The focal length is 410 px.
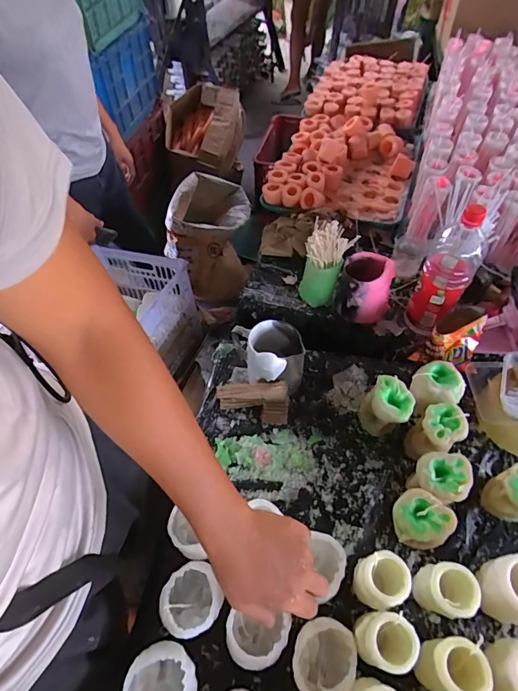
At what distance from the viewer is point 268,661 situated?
441 millimetres

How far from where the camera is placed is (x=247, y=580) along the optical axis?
0.394m

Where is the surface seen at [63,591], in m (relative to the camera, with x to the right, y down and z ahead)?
(-0.168, 0.211, 0.350)

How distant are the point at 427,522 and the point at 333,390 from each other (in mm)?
248

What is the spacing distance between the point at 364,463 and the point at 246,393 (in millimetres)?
209

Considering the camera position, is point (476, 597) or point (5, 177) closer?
point (5, 177)

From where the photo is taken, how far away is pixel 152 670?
0.453 m

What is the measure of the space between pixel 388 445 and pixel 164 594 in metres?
0.382

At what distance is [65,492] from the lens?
38.0 cm

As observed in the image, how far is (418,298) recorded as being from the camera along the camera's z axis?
2.403ft

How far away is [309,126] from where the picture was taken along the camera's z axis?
1.119 meters

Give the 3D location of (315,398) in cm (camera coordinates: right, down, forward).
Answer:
(9.6, 9.0, 69.9)

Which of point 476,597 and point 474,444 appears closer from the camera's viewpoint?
point 476,597

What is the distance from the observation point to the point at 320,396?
69.4cm

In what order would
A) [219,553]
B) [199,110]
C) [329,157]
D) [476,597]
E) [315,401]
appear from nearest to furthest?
[219,553], [476,597], [315,401], [329,157], [199,110]

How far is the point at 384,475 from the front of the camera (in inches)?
24.08

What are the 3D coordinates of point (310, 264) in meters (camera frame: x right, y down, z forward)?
(0.093, -0.146, 0.741)

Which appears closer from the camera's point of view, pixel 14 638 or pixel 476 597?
pixel 14 638

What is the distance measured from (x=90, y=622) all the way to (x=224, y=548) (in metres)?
0.181

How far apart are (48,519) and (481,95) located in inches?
50.98

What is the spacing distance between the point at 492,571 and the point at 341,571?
171 mm

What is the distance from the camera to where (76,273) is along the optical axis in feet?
1.018

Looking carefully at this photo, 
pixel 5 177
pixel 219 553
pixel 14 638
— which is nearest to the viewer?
pixel 5 177
